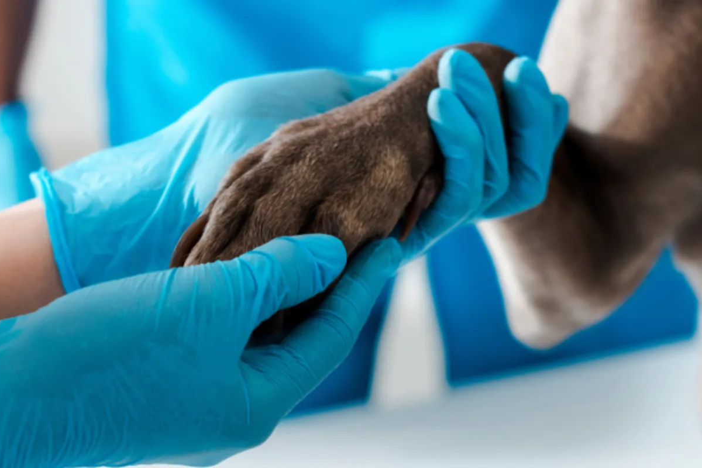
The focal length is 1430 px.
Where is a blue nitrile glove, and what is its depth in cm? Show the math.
Position in the image: (242, 114)
Endpoints: (50, 205), (563, 114)
Apparent span = sqrt((563 - 50)^2 + (205 - 114)^2) = 521 px
Actual span: about 20.0 cm
Distance = focal length * actual span / apparent span = 1430 * 20.0 / 521 = 54.9 cm
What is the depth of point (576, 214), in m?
0.57
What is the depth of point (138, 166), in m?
0.56
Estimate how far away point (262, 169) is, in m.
0.47
